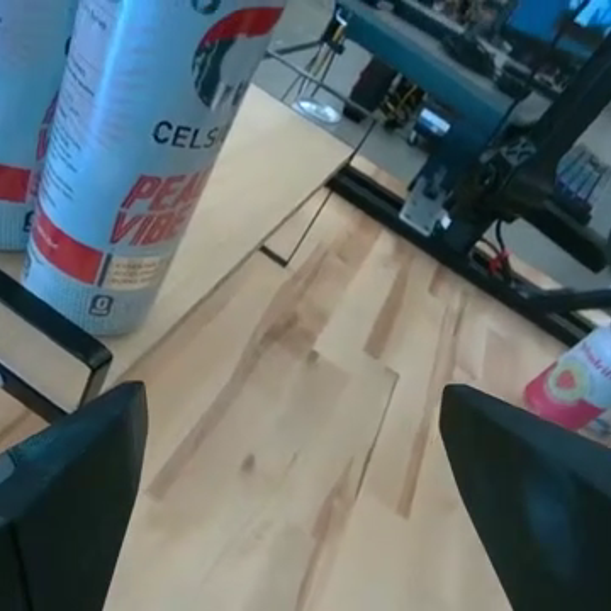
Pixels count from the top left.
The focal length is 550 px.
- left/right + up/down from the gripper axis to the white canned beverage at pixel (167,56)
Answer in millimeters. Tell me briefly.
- Go 32 millimeters left and 70 millimeters up.
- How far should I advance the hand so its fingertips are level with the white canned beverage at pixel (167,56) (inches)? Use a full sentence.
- The white canned beverage at pixel (167,56) lies ahead of the gripper tips, along the gripper axis, by 2.7 inches.
